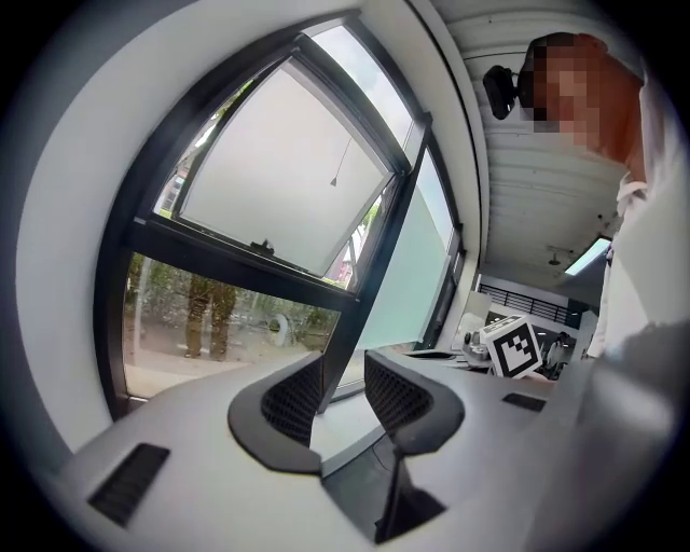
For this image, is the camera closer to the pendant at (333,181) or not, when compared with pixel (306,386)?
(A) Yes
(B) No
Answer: B
